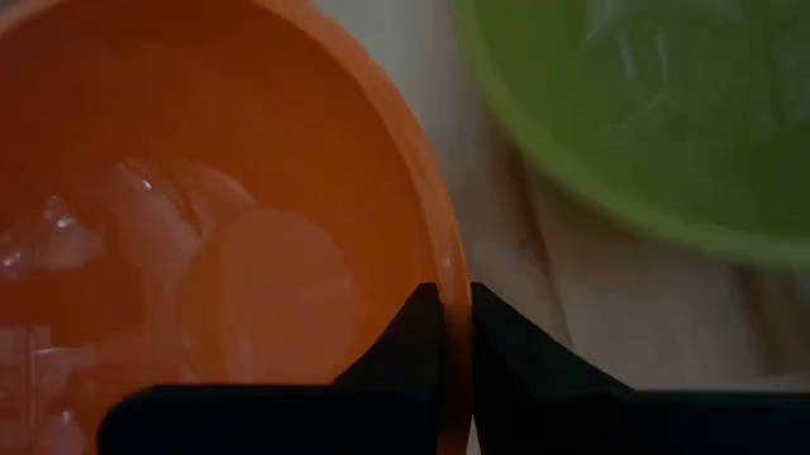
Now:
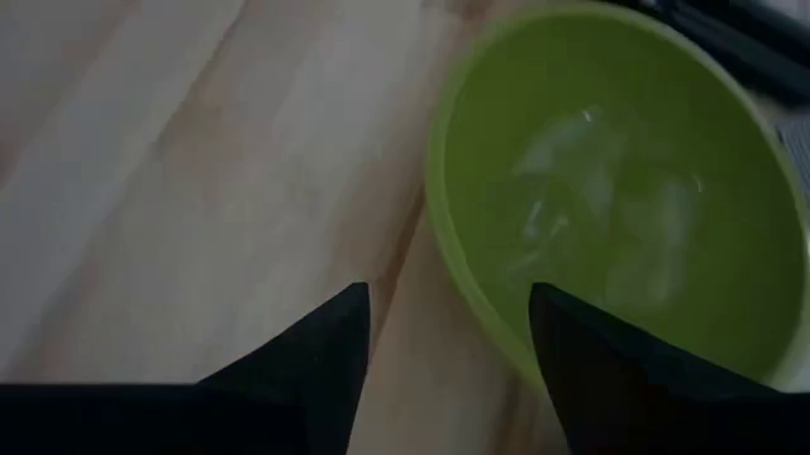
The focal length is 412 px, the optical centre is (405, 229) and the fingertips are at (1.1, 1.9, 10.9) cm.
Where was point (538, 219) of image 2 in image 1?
[635, 57]
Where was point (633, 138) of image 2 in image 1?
out of view
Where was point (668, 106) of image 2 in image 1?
out of view
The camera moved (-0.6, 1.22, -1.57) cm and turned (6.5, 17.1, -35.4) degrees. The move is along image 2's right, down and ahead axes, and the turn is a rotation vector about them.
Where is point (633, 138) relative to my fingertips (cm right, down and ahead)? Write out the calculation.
In image 1: out of view, so can't triangulate
Depth by eye ~ 22.7 cm
Right of the camera ~ 12.7 cm
Down from the camera ~ -5.1 cm
Offset = (right, down, depth) - fingertips = (12.7, -5.1, 22.7) - (1.1, 1.9, 10.9) = (11.6, -7.0, 11.8) cm
Between the fingers? no
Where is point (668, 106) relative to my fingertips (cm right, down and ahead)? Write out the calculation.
In image 1: out of view, so can't triangulate
Depth by eye ~ 21.6 cm
Right of the camera ~ 14.0 cm
Down from the camera ~ -6.5 cm
Offset = (right, down, depth) - fingertips = (14.0, -6.5, 21.6) - (1.1, 1.9, 10.9) = (12.9, -8.4, 10.7) cm
Between the fingers? no
